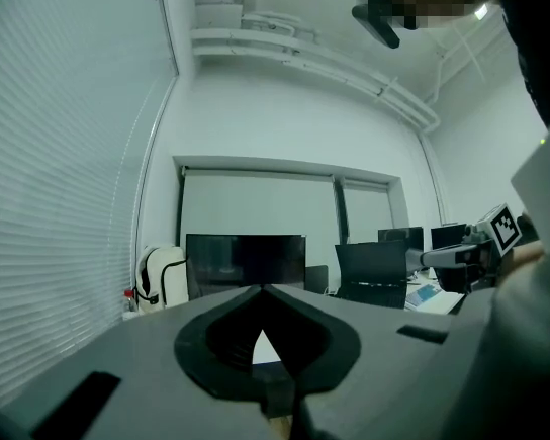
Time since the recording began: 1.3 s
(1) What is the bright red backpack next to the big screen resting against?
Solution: The backpack next to the screen is white with black trim, not bright red.
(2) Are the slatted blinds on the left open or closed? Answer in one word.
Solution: Closed
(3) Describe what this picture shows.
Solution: A wide-angle view of a white-walled office shows a dark gripper over a grey surface, with blinds on the left, several dark screens, a bag, and pipes along the ceiling.
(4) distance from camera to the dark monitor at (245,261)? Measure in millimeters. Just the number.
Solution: 748
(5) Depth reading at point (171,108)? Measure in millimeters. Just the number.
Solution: 760
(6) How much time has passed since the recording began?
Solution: 1.3 seconds
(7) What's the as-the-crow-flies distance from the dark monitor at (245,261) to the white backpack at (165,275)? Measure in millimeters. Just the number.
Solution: 374
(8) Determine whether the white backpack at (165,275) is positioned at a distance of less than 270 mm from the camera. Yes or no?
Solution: No
